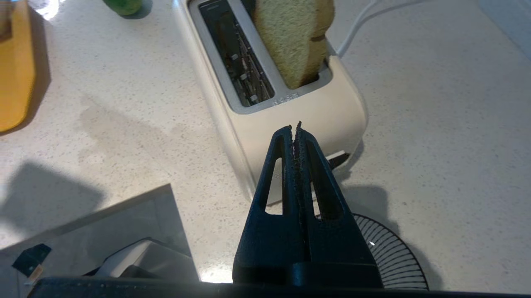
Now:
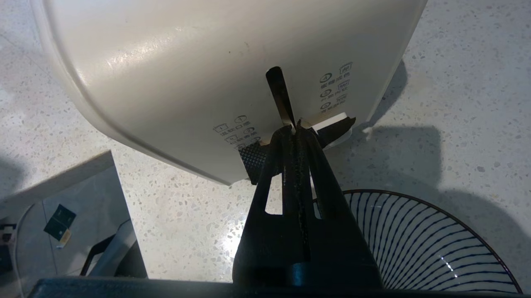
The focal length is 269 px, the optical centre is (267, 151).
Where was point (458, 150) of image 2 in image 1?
[392, 191]
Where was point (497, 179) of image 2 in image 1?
[413, 209]
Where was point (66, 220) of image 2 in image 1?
[40, 255]
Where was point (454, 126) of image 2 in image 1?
[390, 177]
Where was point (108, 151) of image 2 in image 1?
[168, 184]
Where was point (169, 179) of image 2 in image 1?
[212, 204]
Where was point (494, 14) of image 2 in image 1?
[409, 115]
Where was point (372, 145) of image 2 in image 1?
[344, 187]
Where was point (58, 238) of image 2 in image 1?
[27, 274]
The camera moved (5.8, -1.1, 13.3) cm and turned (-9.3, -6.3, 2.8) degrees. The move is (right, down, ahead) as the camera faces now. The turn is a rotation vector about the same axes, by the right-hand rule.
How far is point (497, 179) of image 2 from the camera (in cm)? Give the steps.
In image 1: (413, 209)
Lens distortion: small
Corrected for the turn = (413, 209) rotated by (9.3, 6.3, -2.8) degrees = (452, 159)
Disparity in x = 452 - 497 = -45 px
Pixels from centre = 452 - 267 = 185 px
Depth = (focal length · move right - pixels from centre · move ahead) / disparity = (269 · 5.8 - 185 · 13.3) / (-45) = (1560.2 - 2460.5) / (-45) = -900.3 / (-45) = 20.0 cm
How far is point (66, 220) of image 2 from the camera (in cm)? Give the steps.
In image 1: (40, 255)
Lens distortion: small
Corrected for the turn = (40, 255) rotated by (9.3, 6.3, -2.8) degrees = (99, 210)
Disparity in x = 99 - 66 = 33 px
Pixels from centre = 99 - 267 = -168 px
Depth = (focal length · move right - pixels from centre · move ahead) / disparity = (269 · 5.8 - (-168) · 13.3) / 33 = (1560.2 - (-2234.4)) / 33 = 3794.6 / 33 = 115.0 cm
